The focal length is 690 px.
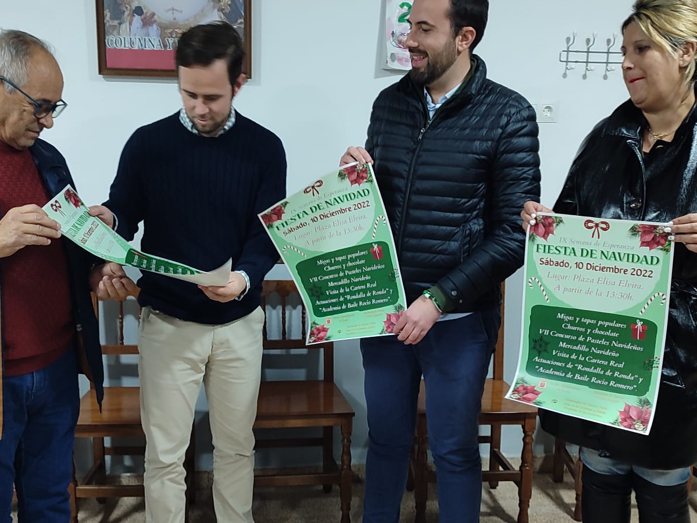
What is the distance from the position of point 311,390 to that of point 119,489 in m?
0.73

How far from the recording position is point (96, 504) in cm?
247

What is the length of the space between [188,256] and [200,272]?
7.7 inches

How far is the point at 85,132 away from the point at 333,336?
52.1 inches

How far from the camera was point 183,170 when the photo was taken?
5.77 ft

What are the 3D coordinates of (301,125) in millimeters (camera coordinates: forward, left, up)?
(2576, 177, 499)

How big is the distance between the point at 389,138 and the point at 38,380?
1.02 metres

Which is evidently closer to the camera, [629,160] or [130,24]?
[629,160]

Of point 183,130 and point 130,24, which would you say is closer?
point 183,130

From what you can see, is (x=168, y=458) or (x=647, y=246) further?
(x=168, y=458)

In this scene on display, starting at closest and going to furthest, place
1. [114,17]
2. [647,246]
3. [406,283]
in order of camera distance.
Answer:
[647,246]
[406,283]
[114,17]

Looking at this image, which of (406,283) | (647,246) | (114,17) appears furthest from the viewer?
(114,17)

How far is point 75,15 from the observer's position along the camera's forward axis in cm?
239

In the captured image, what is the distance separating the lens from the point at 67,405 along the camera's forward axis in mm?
1633

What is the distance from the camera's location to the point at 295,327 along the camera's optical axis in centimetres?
266

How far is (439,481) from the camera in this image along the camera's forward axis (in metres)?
1.84

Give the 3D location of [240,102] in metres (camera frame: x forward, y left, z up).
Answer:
(2.52, 0.39, 0.57)

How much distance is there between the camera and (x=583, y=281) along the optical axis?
154 centimetres

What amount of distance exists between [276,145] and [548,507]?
5.61ft

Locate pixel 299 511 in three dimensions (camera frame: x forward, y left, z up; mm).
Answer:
(2486, 181, -921)

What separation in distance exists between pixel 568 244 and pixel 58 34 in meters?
1.87

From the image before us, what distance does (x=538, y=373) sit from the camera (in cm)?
163

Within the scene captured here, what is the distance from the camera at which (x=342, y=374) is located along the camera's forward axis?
278 centimetres
